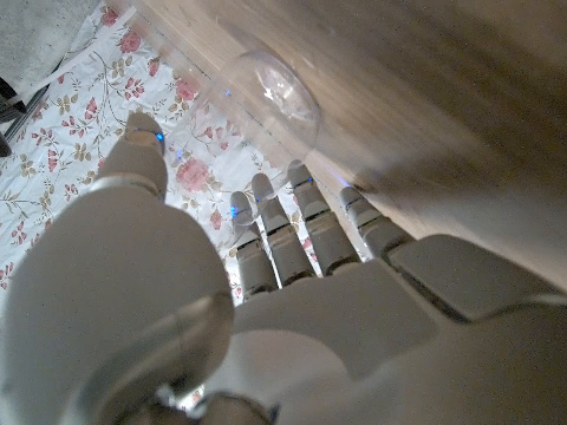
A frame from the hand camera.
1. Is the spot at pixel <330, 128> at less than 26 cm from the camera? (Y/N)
Y.
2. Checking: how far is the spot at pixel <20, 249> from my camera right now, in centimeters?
67.4 cm.
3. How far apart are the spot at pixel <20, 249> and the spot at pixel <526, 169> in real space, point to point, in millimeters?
1010 mm.
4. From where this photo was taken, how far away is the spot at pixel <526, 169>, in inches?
2.6 in.
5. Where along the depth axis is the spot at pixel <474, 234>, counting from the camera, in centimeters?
11.3 cm.
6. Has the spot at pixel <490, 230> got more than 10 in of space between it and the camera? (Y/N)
N.
